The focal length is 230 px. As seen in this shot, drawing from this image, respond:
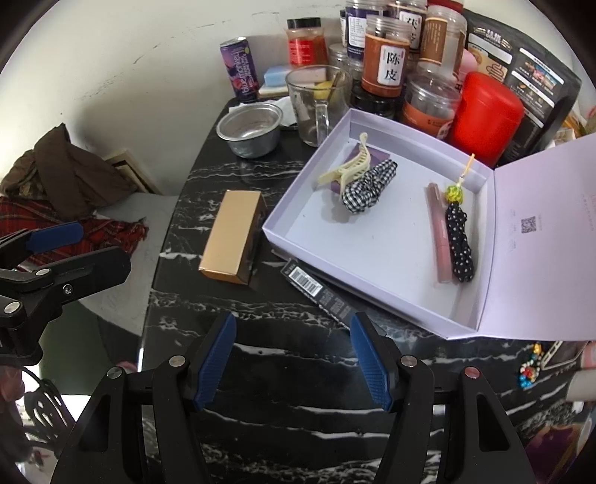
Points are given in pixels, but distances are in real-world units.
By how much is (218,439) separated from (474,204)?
439 millimetres

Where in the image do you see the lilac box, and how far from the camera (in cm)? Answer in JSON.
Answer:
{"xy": [373, 261], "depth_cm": 23.7}

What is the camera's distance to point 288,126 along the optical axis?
1.074 ft

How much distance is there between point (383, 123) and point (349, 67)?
12.4 cm

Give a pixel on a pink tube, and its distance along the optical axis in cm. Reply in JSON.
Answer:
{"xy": [440, 231], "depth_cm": 22.7}

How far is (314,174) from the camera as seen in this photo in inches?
10.13

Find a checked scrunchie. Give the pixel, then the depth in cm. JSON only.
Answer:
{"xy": [367, 182], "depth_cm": 23.0}

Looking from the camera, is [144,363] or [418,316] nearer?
[418,316]

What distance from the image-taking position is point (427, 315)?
168 millimetres

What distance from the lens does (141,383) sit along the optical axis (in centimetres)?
6.2

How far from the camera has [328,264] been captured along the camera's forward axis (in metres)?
0.191

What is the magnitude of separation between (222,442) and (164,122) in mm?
719

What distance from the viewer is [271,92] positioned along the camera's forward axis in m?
0.365

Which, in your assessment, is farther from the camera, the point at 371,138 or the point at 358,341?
the point at 371,138

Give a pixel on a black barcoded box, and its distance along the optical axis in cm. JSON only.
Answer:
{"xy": [317, 290], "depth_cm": 21.0}

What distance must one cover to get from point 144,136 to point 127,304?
20.54 inches

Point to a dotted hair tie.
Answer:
(460,238)

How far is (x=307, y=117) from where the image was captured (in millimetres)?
261

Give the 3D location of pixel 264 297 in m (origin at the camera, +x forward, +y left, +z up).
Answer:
(0.240, 0.031, -0.046)

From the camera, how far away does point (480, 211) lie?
224 mm

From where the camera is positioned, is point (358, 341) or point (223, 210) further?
point (223, 210)

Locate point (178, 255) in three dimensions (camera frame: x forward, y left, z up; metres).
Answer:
(0.275, 0.151, -0.001)
